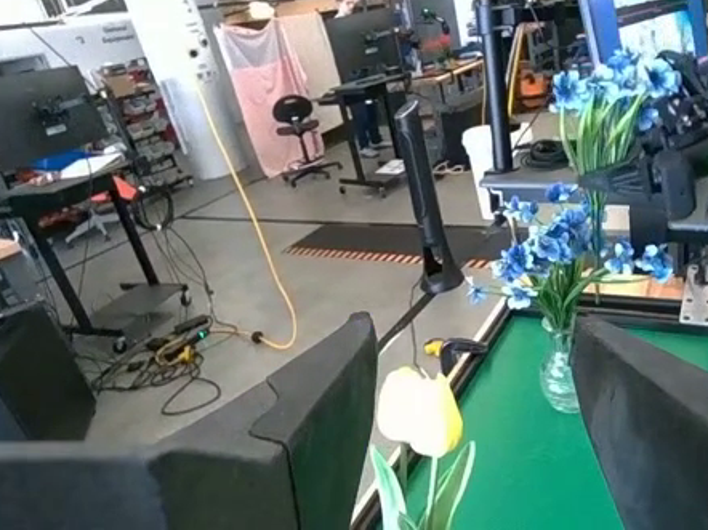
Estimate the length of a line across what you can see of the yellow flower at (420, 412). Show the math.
Actual size ≈ 4.5 cm
Opposite edges: (412, 447), (430, 377)
Size in pixels = sqrt((430 - 412)^2 + (447 - 377)^2) = 72 px
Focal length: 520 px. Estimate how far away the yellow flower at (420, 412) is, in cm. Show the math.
Depth = focal length * actual size / size in pixels = 520 * 4.5 / 72 = 32.5 cm
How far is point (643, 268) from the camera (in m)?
0.552
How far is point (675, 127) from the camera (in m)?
0.503
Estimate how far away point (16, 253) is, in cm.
239.5
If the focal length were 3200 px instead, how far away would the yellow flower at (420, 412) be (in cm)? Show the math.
Depth = focal length * actual size / size in pixels = 3200 * 4.5 / 72 = 200.0 cm
